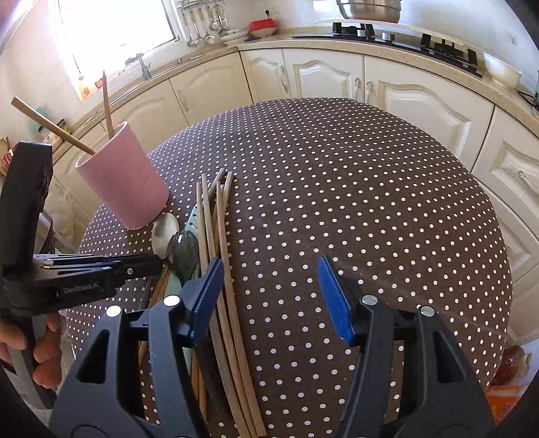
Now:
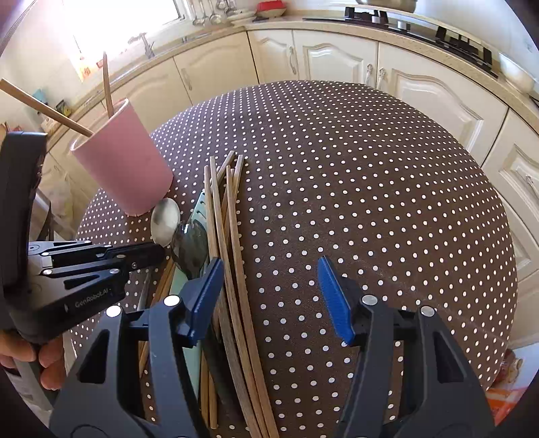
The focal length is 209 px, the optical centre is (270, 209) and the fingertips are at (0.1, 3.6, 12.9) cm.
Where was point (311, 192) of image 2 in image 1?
[293, 202]
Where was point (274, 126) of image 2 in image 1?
[261, 143]
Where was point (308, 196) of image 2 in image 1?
[290, 206]
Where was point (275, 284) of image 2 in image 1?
[260, 286]
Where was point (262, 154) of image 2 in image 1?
[250, 170]
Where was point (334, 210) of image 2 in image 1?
[315, 217]
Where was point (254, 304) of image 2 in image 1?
[240, 304]
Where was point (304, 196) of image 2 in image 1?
[287, 206]
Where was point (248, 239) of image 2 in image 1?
[235, 246]
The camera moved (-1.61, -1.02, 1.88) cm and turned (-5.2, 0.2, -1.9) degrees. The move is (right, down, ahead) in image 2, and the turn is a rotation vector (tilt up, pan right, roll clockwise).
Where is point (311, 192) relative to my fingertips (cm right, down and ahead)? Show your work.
Match in image 1: (293, 202)
Lens distortion: small
Without the rotation = (293, 202) rotated by (5.2, -0.2, 1.9) degrees = (293, 184)
Shift in x = 293 - 311 = -18 px
Pixels from centre = 293 - 270 = 23 px
Depth = (focal length * move right - pixels from centre * move ahead) / shift = (209 * (-1.61) - 23 * 1.88) / (-18) = (-336.49 - 43.24) / (-18) = -379.73 / (-18) = 21.1 cm
Right of the camera = (x - centre x) * depth / focal length = (311 - 270) * 21.1 / 209 = 4.1 cm
Down from the camera = (y - centre y) * depth / focal length = (192 - 209) * 21.1 / 209 = -1.7 cm
Offset = (right, down, depth) - fingertips = (4.1, -1.7, 21.1) - (0.1, 3.6, 12.9) = (4.0, -5.3, 8.2) cm
Between the fingers? no
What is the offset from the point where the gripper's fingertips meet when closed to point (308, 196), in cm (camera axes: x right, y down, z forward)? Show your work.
Match in image 1: (290, 206)
Lens distortion: small
Without the rotation = (290, 206) rotated by (5.2, -0.2, 1.9) degrees = (290, 188)
Shift in x = 290 - 308 = -18 px
Pixels from centre = 290 - 270 = 20 px
Depth = (focal length * move right - pixels from centre * move ahead) / shift = (209 * (-1.61) - 20 * 1.88) / (-18) = (-336.49 - 37.6) / (-18) = -374.09 / (-18) = 20.8 cm
Right of the camera = (x - centre x) * depth / focal length = (308 - 270) * 20.8 / 209 = 3.8 cm
Down from the camera = (y - centre y) * depth / focal length = (196 - 209) * 20.8 / 209 = -1.3 cm
Offset = (right, down, depth) - fingertips = (3.8, -1.3, 20.8) - (0.1, 3.6, 12.9) = (3.7, -4.9, 7.9) cm
Between the fingers? no
